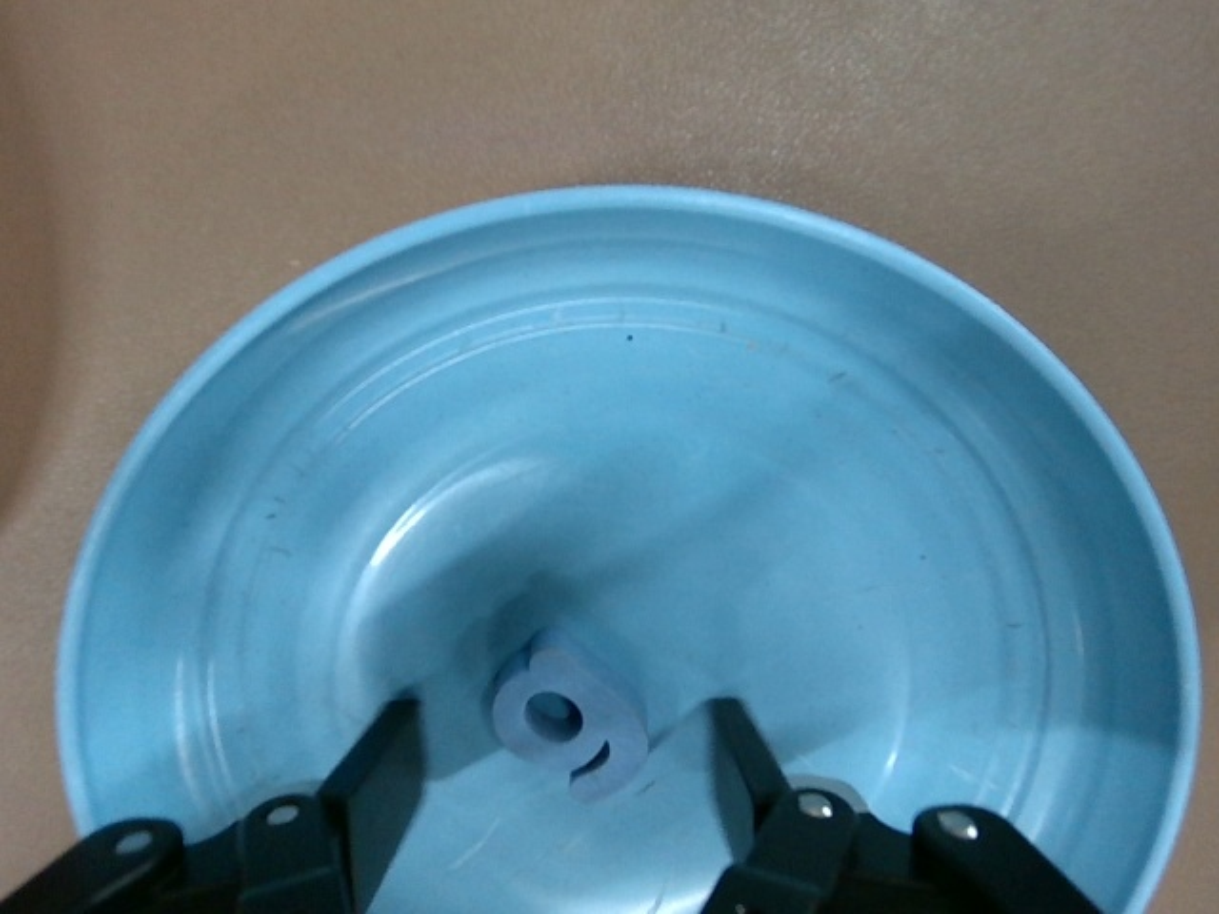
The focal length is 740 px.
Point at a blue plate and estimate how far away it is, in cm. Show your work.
Position in the image: (713, 437)
Endpoints: (83, 553), (1175, 546)
Apparent size = √((1175 - 83)² + (553 - 546)²) = 1092 px
Physical size ≈ 18.6 cm
Depth = focal length × physical size / apparent size = 740 × 18.6 / 1092 = 12.6 cm
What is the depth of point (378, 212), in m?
0.13
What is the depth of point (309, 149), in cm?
13.1
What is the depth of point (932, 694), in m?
0.15
